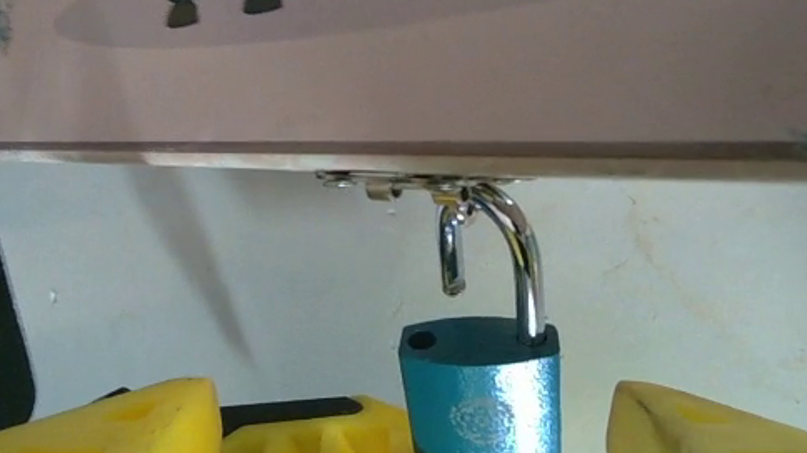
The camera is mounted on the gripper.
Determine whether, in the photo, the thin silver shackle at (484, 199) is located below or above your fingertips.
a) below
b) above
b
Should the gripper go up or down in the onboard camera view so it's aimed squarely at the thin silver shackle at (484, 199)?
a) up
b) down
a
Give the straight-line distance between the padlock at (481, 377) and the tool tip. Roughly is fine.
0.01 m.
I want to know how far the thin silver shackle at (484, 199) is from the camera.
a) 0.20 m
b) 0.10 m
b
